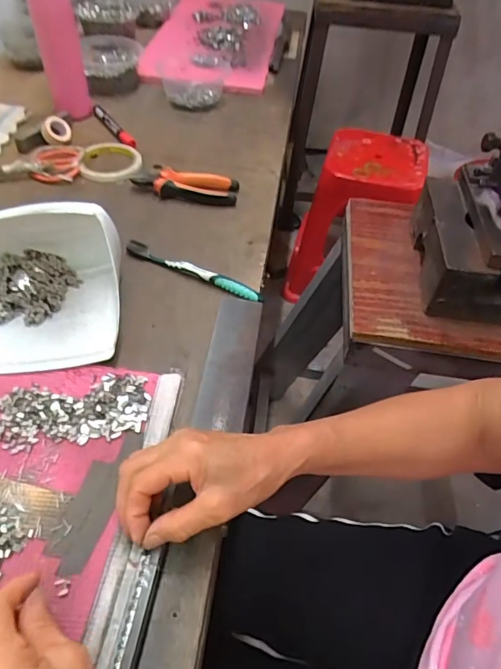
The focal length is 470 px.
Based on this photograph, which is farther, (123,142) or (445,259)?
(123,142)

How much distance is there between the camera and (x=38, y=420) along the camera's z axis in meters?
0.419

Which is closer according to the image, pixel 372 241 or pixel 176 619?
pixel 176 619

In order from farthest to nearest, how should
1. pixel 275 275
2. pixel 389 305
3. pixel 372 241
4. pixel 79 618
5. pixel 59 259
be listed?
pixel 275 275
pixel 372 241
pixel 389 305
pixel 59 259
pixel 79 618

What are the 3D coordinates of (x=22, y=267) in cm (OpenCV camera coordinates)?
(-25.7, -7.6, 53.4)

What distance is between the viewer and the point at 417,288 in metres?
0.637

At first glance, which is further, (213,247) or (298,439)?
(213,247)

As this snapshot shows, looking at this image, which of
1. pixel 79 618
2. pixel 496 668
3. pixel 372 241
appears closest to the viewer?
pixel 496 668

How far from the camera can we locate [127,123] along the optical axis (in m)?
0.777

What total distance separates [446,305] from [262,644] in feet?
1.453

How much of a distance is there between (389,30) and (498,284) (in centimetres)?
118.6

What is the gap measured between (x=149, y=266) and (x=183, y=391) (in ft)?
0.621

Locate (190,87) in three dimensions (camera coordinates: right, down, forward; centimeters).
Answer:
(-11.0, -45.1, 86.7)

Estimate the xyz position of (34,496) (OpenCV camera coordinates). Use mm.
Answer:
(-174, 130, 381)

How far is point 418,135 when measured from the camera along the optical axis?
4.734ft

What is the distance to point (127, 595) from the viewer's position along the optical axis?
32.4cm

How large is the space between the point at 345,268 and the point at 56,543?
20.81 inches

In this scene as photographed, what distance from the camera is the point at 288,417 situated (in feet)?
4.186

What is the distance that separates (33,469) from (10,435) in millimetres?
39

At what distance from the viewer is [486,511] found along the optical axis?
33.07 inches

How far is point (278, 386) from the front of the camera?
1.192m

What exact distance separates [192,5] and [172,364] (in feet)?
3.561

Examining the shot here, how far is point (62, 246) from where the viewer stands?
545 mm
